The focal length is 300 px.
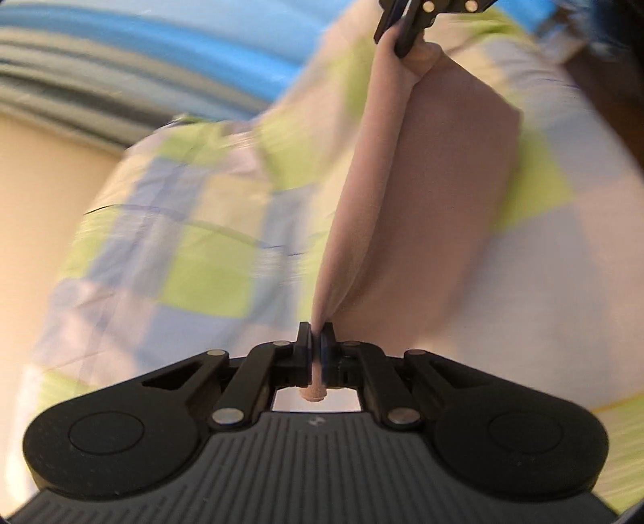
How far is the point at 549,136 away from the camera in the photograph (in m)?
0.212

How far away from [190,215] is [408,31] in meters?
0.494

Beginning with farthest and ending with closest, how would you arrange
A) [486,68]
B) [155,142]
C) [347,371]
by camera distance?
[155,142] > [486,68] > [347,371]

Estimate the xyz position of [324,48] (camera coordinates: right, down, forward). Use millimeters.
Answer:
(16, -387, 457)

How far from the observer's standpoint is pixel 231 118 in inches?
28.40

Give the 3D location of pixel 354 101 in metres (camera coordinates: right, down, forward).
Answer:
(0.072, -0.293, 0.506)

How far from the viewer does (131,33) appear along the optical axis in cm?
49.7

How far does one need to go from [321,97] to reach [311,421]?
1.892 ft

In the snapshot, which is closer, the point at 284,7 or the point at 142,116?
the point at 284,7

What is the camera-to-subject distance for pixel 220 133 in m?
0.660

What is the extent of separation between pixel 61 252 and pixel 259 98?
68.9 centimetres

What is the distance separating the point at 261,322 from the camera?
1.583ft

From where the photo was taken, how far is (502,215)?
241 mm

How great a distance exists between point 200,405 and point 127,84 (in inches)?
34.69

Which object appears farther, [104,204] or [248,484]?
[104,204]

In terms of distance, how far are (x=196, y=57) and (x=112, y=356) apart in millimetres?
703

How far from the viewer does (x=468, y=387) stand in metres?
0.071

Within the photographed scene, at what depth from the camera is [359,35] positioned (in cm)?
41.6

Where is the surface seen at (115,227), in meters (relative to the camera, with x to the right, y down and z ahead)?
(-0.360, -0.055, 0.451)

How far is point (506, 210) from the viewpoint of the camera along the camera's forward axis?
239mm

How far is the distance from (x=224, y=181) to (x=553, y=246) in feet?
1.953

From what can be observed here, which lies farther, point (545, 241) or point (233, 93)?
point (233, 93)

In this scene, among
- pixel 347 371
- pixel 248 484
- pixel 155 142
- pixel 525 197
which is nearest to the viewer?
pixel 248 484
